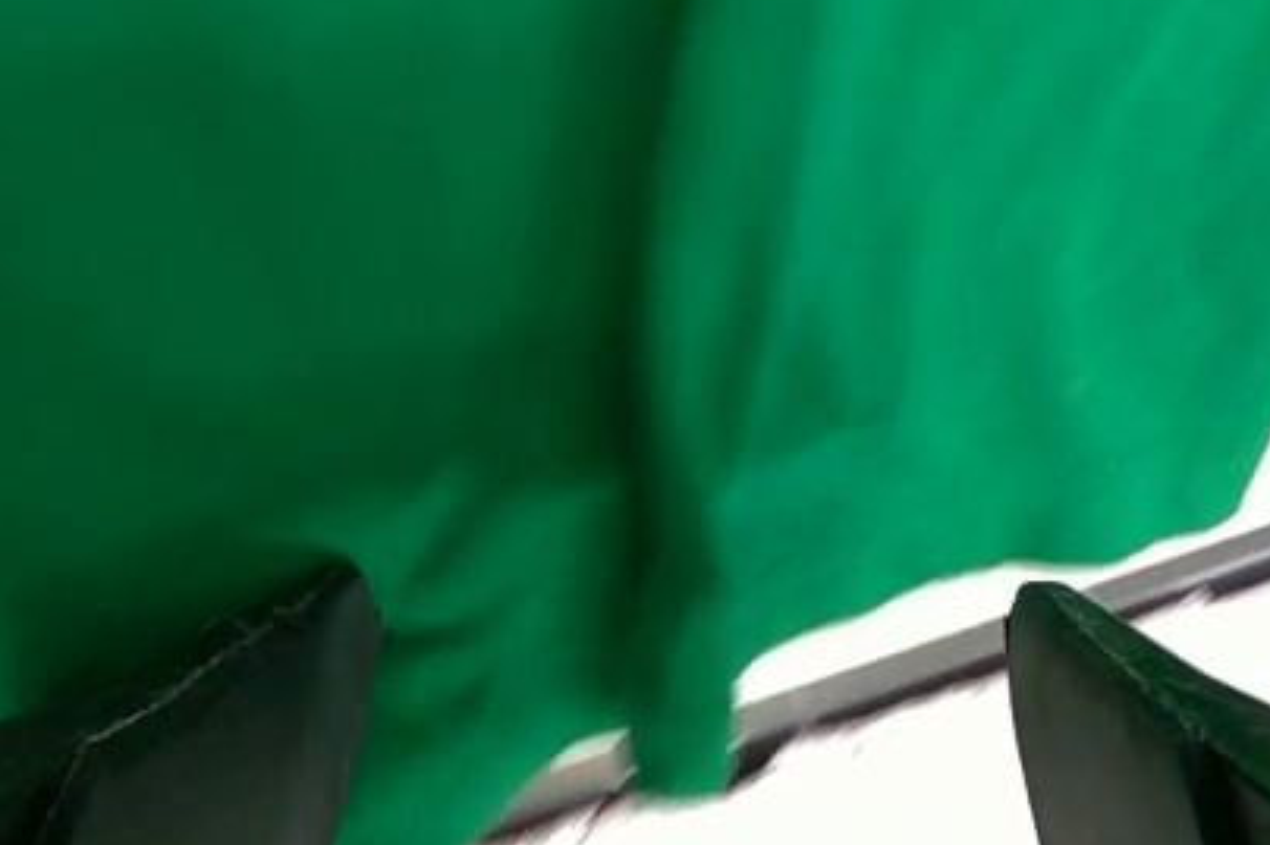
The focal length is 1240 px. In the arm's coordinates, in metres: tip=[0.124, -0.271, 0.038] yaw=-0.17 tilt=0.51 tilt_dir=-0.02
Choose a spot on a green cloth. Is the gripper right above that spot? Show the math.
Green cloth: pixel (281, 83)
Spot straight below the gripper: (683, 603)
Offset right in the image ~ -0.027 m
Offset up in the image ~ 0.068 m
Image right, in the arm's axes = (cos(yaw), sin(yaw)) = (cos(-0.17), sin(-0.17)) = (0.986, -0.169)
Image up, in the arm's axes = (-sin(yaw), cos(yaw)) = (0.169, 0.986)
Move = offset right * image right + offset up * image up = -0.027 * (0.986, -0.169) + 0.068 * (0.169, 0.986) = (-0.015, 0.072) m
Goal = tip + move = (0.124, -0.271) + (-0.015, 0.072) = (0.109, -0.199) m
Length of the move = sqrt((-0.015)**2 + 0.072**2) = 0.074 m
Lined up (within 0.02 m)? 0.074 >= 0.02, so no
